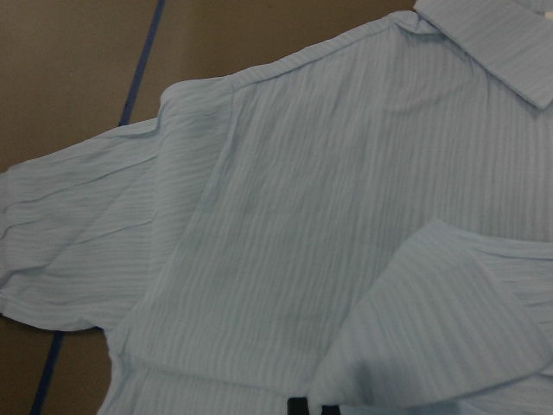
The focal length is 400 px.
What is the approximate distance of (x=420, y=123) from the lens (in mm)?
272

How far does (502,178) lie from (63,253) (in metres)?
0.328

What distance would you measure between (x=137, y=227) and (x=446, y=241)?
223 mm

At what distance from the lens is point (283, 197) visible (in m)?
0.282

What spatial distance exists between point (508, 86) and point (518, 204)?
8.1 cm

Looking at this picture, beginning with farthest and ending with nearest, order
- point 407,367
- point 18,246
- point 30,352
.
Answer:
point 18,246 > point 30,352 > point 407,367

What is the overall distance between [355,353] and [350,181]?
0.382ft

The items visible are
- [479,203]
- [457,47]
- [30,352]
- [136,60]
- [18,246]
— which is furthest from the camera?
[136,60]

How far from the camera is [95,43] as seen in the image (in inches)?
16.09

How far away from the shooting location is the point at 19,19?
46.8 centimetres

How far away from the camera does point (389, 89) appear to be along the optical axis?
0.287 metres

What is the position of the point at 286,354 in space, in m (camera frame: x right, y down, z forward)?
(0.005, 0.087, 0.233)

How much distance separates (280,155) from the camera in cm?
29.6

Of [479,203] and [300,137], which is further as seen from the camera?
[300,137]

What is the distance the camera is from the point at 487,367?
0.652 feet

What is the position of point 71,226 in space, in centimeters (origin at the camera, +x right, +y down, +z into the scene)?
(-17.3, 1.7, 33.4)

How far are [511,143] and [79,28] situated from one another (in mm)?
428

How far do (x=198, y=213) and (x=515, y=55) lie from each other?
0.245 m

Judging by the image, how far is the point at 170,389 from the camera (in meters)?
0.259

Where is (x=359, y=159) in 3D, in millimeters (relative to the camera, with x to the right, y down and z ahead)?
(56, -32, 275)

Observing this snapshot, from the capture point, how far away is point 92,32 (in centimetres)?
41.7

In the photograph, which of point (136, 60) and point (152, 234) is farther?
point (136, 60)

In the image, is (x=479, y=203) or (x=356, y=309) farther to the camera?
(x=479, y=203)
